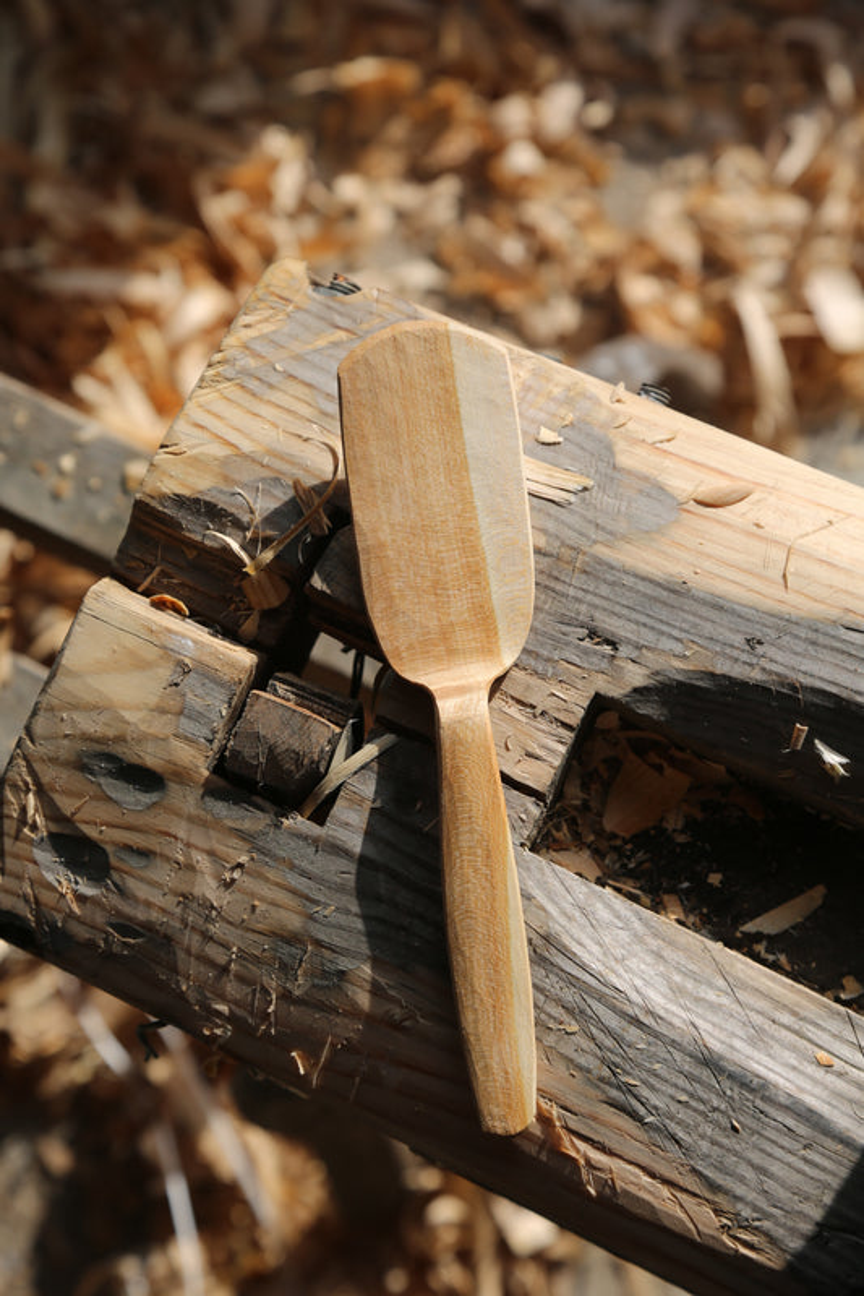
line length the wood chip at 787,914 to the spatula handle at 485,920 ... 0.121 meters
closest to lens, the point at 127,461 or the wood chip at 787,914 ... The wood chip at 787,914
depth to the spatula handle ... 0.387 meters
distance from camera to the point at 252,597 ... 0.434 meters
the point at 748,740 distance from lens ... 0.418 meters
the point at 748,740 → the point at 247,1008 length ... 0.183 meters
